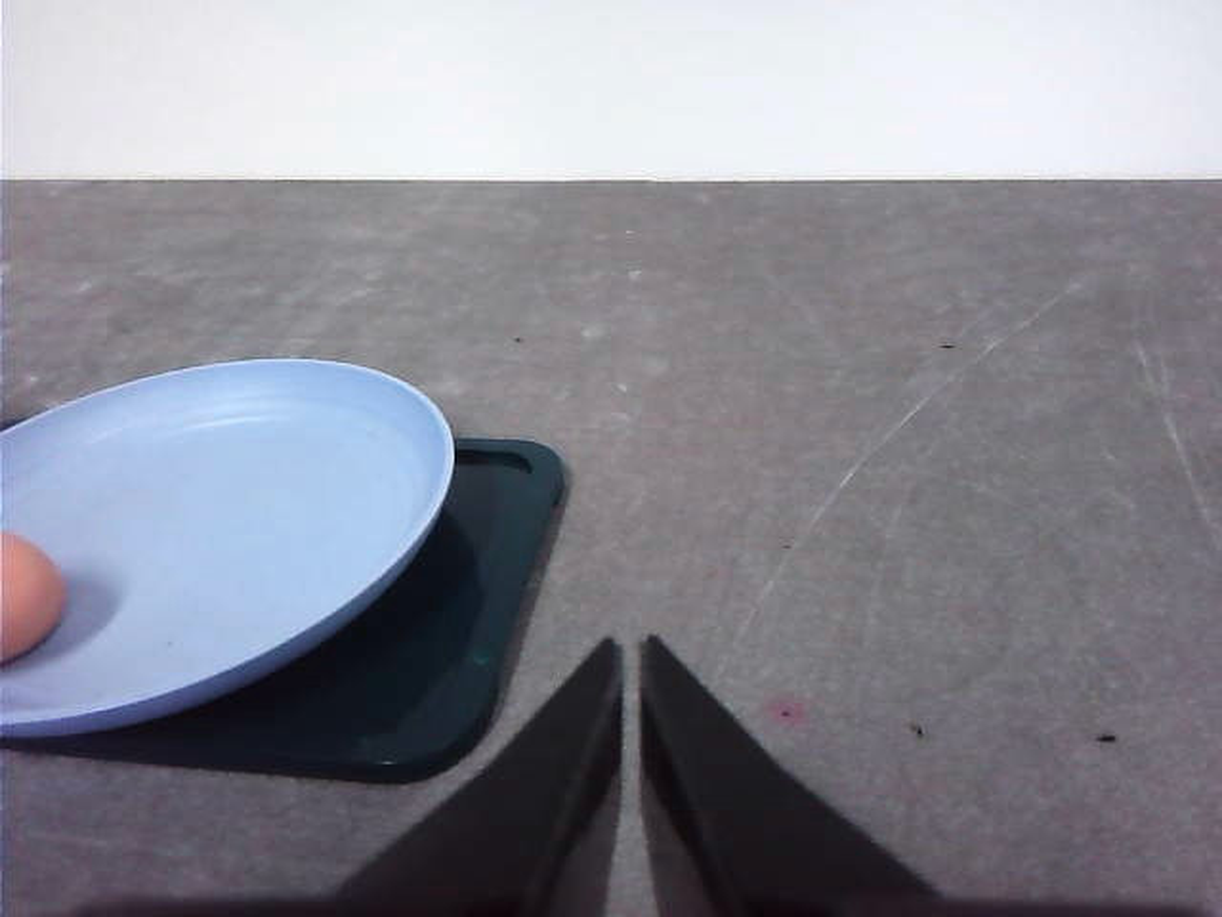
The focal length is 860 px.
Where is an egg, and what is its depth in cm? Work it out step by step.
Location: (31, 583)
Edges: (33, 545), (33, 646)
Size in pixels = 646 - 545 = 101 px
Actual size ≈ 3.1 cm
Depth = focal length · actual size / size in pixels = 860 · 3.1 / 101 = 26.4 cm
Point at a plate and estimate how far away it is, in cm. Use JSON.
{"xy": [222, 511], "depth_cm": 32.9}
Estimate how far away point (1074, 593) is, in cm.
29.4
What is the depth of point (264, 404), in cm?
37.6
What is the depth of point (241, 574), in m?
0.301
